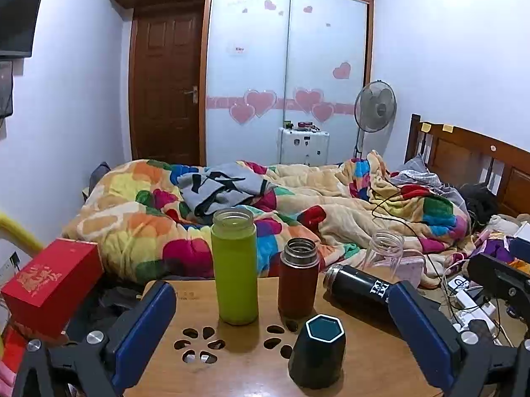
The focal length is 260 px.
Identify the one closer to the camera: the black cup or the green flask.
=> black cup
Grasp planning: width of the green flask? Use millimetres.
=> 60
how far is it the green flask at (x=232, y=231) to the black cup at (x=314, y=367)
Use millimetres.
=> 197
